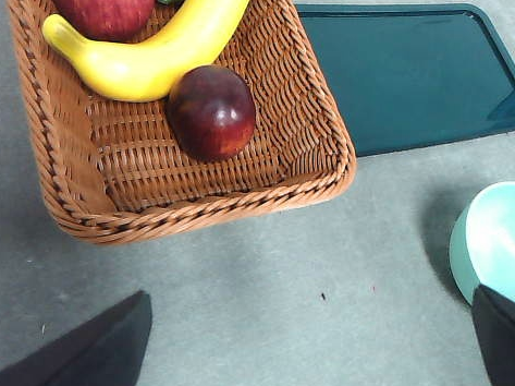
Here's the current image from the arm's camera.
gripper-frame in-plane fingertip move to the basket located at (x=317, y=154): 0.001m to the right / 0.036m down
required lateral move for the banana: Left
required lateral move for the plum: Left
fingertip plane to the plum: 0.209m
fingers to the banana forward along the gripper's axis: 0.263m
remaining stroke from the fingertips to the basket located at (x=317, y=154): 0.242m
